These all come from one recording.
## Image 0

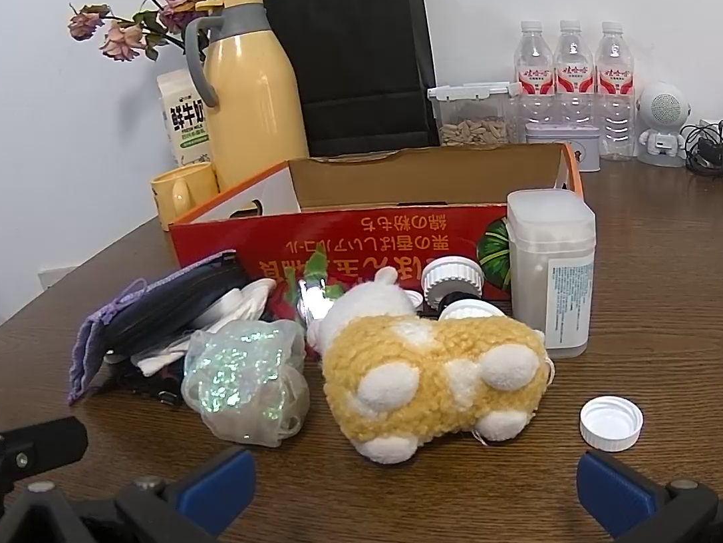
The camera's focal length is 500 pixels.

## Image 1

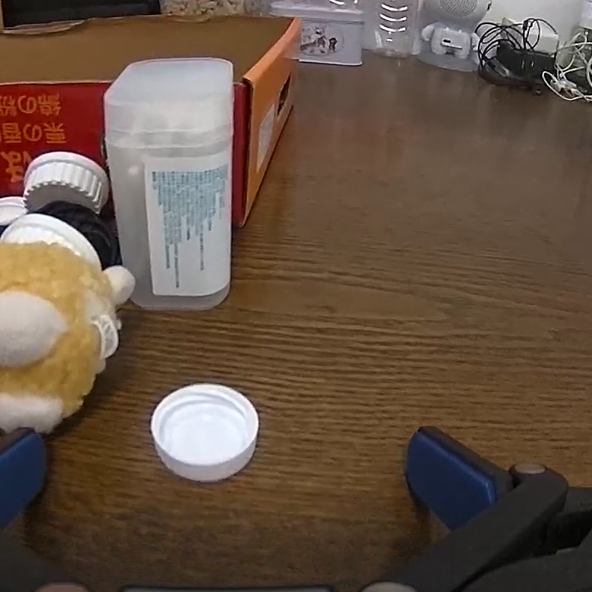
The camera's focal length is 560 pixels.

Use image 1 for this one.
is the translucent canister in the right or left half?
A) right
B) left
B) left
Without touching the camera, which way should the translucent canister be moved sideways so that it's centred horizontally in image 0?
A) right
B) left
B) left
